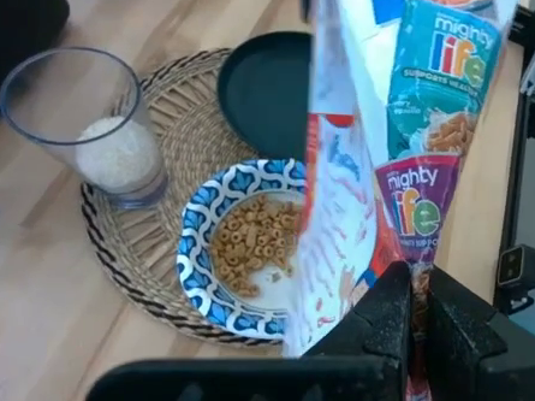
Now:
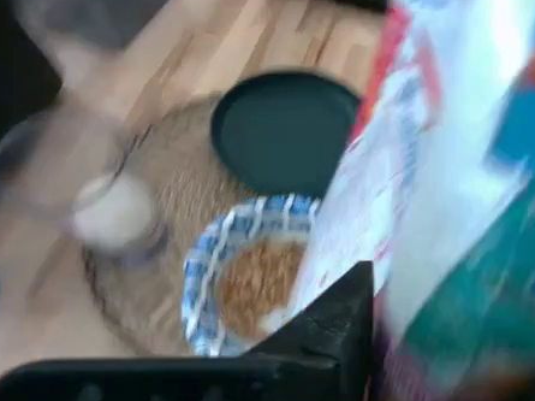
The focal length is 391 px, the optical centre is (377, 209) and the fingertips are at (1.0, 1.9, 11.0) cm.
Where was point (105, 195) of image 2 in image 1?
[116, 135]
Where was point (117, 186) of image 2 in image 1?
[126, 126]
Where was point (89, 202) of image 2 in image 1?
[100, 140]
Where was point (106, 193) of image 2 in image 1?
[117, 133]
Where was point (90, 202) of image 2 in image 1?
[102, 140]
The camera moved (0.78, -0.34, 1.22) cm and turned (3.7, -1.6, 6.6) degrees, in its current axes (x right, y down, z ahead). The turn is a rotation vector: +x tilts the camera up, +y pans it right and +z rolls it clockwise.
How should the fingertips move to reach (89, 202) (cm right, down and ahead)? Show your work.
Same point in image 1: (100, 140)
Lens distortion: small
With the camera's turn undone = (100, 140) rotated by (-3.7, 1.6, -6.6) degrees = (113, 198)
Shift in x = 113 - 89 = 24 px
Pixels from centre = 113 - 377 = -264 px
Depth = (focal length * move right - pixels from centre * move ahead) / shift = (391 * 0.78 - (-264) * 1.22) / 24 = (304.98 - (-322.08)) / 24 = 627.06 / 24 = 26.1 cm
Right of the camera ≈ -19.5 cm
Down from the camera ≈ -0.5 cm
From the fingertips = (right, down, depth) - fingertips = (-19.5, -0.5, 26.1) - (1.0, 1.9, 11.0) = (-20.5, -2.4, 15.1) cm
Would closing now pinch that exact spot? no
